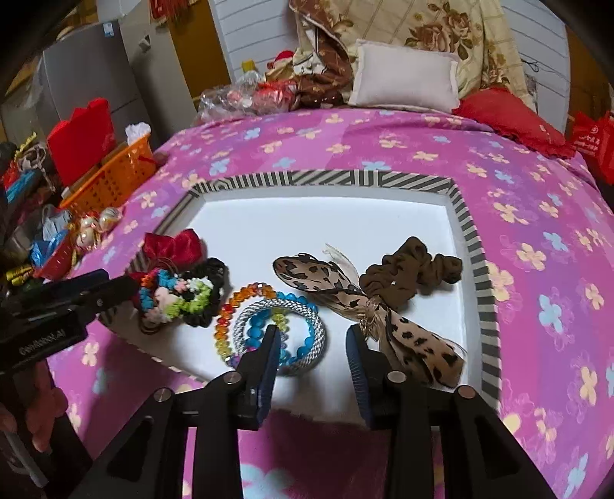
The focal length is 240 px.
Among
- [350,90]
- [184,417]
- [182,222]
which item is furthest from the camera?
[350,90]

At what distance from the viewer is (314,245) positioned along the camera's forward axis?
0.222 m

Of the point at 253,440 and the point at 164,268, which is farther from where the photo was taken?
the point at 164,268

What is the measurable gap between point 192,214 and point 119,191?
37.7 centimetres

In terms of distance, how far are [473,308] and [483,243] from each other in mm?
96

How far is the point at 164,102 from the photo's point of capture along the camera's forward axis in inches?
42.48

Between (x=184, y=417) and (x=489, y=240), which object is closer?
(x=184, y=417)

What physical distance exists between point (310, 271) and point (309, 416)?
0.313 ft

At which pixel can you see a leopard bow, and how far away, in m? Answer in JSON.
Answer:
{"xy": [334, 280], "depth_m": 0.158}

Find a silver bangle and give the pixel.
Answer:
(319, 338)

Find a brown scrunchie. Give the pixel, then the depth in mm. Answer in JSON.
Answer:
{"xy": [415, 265], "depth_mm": 138}

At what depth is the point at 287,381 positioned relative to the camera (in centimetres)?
14.7

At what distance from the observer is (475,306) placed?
0.136 metres

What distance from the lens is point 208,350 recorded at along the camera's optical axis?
0.560 ft

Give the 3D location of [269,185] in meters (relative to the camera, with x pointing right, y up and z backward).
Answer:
(-0.048, 0.106, -0.272)

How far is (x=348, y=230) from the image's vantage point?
0.744 ft

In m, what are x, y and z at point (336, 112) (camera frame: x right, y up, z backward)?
(0.072, 0.426, -0.522)

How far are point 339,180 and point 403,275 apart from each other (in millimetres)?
149

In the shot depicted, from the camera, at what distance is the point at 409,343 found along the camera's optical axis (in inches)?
4.44

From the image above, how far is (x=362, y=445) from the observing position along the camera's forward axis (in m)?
0.113
